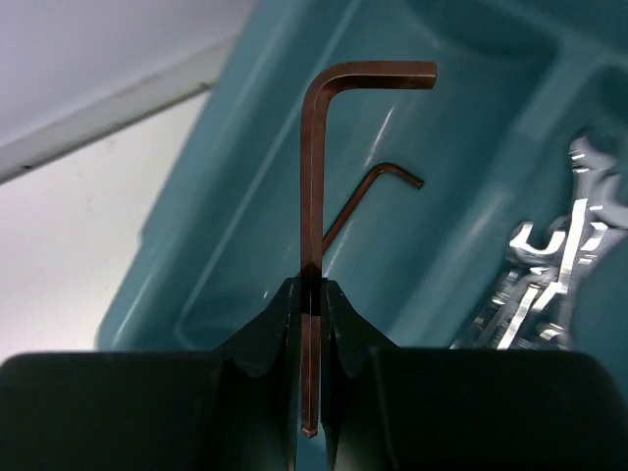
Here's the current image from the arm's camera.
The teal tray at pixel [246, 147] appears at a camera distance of 0.197 m.
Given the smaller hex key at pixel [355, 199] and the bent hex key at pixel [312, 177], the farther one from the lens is the smaller hex key.
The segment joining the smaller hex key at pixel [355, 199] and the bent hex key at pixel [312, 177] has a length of 0.120 m.
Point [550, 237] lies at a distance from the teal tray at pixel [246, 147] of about 0.180 m.
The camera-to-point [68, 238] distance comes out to 0.315 m.
